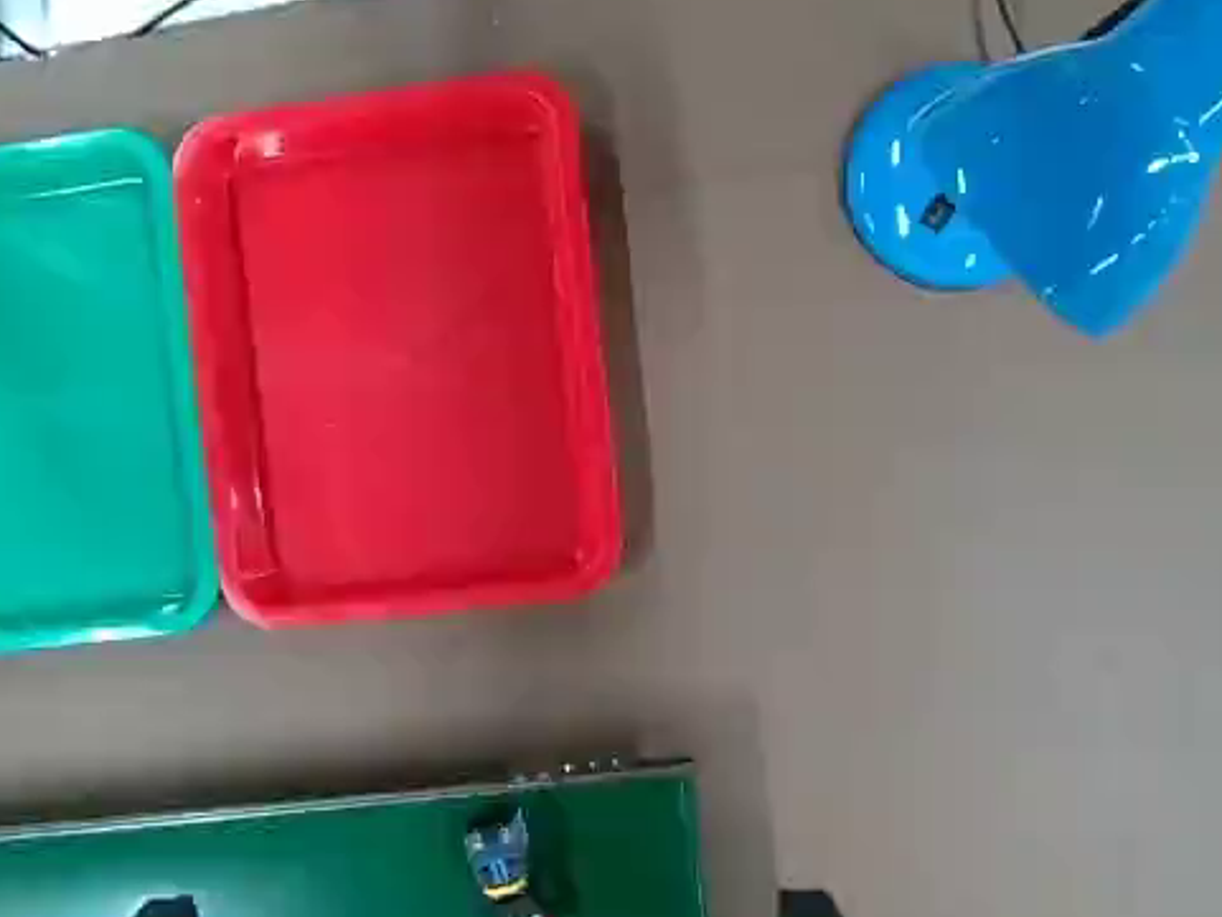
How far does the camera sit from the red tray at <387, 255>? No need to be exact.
65 centimeters.
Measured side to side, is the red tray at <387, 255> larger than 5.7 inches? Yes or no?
Yes.
